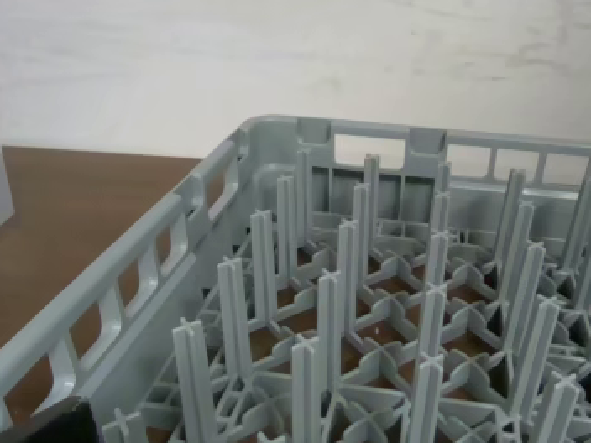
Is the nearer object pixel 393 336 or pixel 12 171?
pixel 393 336

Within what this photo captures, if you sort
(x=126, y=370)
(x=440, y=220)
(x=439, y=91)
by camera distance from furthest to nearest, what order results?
1. (x=439, y=91)
2. (x=440, y=220)
3. (x=126, y=370)

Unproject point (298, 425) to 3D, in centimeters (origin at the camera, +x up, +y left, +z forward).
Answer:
(-10.1, -0.2, 27.0)

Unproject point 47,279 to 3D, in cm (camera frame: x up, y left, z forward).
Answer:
(-4.6, 19.4, 45.3)

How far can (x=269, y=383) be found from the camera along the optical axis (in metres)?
0.336

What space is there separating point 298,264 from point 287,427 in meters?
0.171

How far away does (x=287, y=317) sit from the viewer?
40.1 cm

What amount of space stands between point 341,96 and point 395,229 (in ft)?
0.643

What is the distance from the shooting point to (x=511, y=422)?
304 millimetres

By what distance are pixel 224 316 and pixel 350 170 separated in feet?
0.657

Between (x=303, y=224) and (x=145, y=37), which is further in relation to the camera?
(x=145, y=37)

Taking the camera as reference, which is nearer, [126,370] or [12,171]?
[126,370]

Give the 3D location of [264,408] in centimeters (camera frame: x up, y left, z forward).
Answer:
(-10.5, 1.7, 30.9)

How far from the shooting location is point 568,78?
0.552m

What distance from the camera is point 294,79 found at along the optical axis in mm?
608

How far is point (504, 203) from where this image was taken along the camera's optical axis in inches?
17.70

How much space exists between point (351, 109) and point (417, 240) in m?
0.210

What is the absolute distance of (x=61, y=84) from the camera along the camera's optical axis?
665 mm

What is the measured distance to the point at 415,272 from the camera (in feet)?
1.434

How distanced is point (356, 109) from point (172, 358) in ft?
1.217

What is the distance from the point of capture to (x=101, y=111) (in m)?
0.672

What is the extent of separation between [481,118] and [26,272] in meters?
0.469

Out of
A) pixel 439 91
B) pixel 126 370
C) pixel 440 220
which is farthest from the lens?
pixel 439 91
